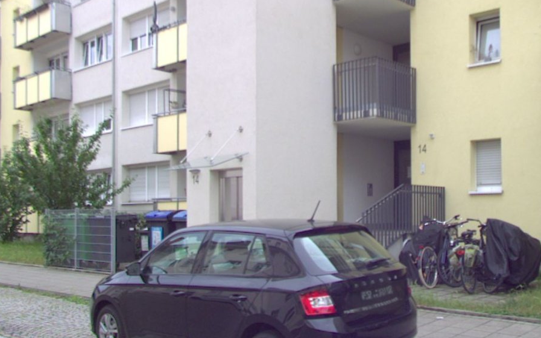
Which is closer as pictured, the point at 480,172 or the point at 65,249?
the point at 480,172

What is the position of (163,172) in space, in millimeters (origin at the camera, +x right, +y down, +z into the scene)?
(-3790, 110, 21888)

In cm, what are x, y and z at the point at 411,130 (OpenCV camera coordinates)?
(372, -98, 1563)

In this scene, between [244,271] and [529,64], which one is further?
[529,64]

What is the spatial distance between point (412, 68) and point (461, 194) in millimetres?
3134

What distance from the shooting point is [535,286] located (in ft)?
30.5

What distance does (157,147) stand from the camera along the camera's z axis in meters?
20.2

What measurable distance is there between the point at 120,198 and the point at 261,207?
12.4 m

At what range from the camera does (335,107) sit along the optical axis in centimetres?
1393

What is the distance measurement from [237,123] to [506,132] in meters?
5.70

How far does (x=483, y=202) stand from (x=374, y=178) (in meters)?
4.21

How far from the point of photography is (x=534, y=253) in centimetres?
969

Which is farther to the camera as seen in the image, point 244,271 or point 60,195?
point 60,195

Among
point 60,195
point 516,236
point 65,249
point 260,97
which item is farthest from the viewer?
point 60,195

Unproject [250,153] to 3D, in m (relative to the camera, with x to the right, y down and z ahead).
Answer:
(-0.38, -0.30, 12.24)

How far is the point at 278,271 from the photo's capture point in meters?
6.10

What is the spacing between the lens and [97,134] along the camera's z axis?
24598 millimetres

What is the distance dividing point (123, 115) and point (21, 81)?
23.8 feet

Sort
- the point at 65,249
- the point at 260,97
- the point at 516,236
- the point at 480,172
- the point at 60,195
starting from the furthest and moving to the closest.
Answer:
the point at 60,195 > the point at 65,249 > the point at 480,172 > the point at 260,97 > the point at 516,236

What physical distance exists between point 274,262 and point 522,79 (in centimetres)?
867

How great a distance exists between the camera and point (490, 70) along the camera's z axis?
12939mm

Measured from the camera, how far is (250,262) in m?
5.25

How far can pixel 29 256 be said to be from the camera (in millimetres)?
17415
